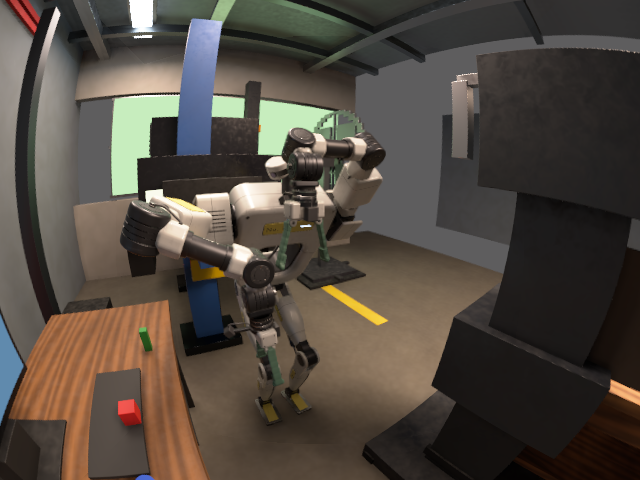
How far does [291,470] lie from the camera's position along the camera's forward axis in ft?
3.114

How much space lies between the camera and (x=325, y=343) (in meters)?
2.087

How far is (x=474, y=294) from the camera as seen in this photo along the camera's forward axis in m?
2.952

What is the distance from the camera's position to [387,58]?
11.104ft

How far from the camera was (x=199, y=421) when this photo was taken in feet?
3.868

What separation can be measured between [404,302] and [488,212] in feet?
16.207

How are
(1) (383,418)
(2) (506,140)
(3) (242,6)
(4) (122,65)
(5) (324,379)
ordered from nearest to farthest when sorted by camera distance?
1. (2) (506,140)
2. (1) (383,418)
3. (5) (324,379)
4. (3) (242,6)
5. (4) (122,65)

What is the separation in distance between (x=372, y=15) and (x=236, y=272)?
3.264 meters

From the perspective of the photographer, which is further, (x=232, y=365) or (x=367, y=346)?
(x=367, y=346)

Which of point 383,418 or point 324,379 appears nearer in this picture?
point 383,418

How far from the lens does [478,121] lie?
5.684 m

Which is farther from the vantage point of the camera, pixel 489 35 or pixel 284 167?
pixel 489 35

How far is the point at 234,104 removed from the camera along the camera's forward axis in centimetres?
340.3

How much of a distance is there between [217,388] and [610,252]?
2066mm

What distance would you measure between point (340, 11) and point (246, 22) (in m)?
1.189

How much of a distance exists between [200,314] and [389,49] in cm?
414.5

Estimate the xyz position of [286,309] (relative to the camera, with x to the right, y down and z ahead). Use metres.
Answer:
(-0.169, 0.350, 1.269)

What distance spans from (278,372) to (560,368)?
0.810 metres

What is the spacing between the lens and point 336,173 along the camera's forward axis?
10.873 feet

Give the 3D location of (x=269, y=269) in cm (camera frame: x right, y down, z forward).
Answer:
(-11.5, 6.7, 58.3)

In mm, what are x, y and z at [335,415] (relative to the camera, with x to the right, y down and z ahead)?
(95, 1076, 1342)

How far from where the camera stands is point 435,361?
5.913 ft

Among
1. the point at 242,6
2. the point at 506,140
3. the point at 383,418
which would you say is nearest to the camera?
the point at 506,140
